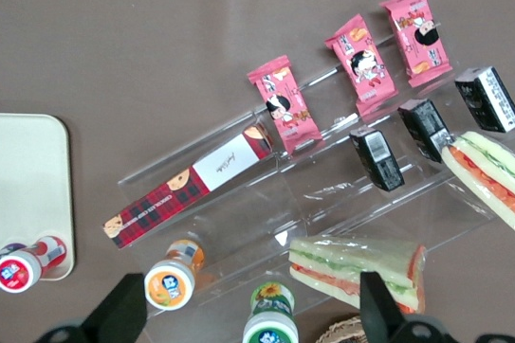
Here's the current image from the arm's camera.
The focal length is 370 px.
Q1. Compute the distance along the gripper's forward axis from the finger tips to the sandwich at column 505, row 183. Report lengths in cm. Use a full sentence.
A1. Ignoring sideways offset, the sandwich at column 505, row 183 is ahead of the fingertips along the approach axis by 19.6 cm.

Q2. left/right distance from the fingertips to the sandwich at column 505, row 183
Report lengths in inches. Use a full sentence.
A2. With respect to the gripper tips, the lateral displacement of the sandwich at column 505, row 183 is 8.9 in to the right.

